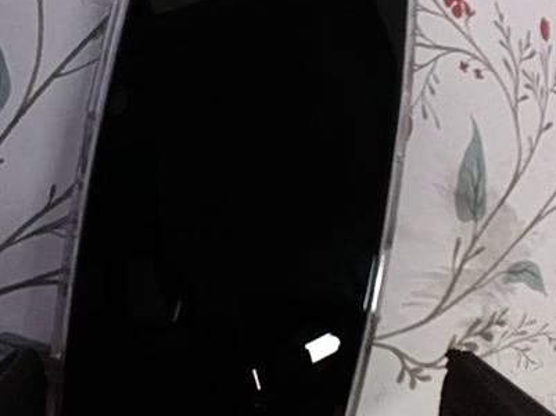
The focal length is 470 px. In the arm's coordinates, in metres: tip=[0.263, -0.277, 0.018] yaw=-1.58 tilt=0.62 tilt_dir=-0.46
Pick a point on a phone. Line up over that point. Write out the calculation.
Phone: pixel (239, 194)
Going straight down, the gripper lands at: (233, 373)
Offset right in the image ≈ 0.002 m
Offset up in the image ≈ 0.041 m
Image right, in the arm's axes = (cos(yaw), sin(yaw)) = (cos(-1.58), sin(-1.58)) = (-0.009, -1.000)
Image up, in the arm's axes = (-sin(yaw), cos(yaw)) = (1.000, -0.009)
Move = offset right × image right + offset up × image up = 0.002 × (-0.009, -1.000) + 0.041 × (1.000, -0.009) = (0.041, -0.002) m
Goal = tip + move = (0.263, -0.277) + (0.041, -0.002) = (0.304, -0.279) m
Length of the move = √(0.041² + (-0.002)²) = 0.041 m
Already lined up (within 0.02 m)? 0.041 ≥ 0.02, so no
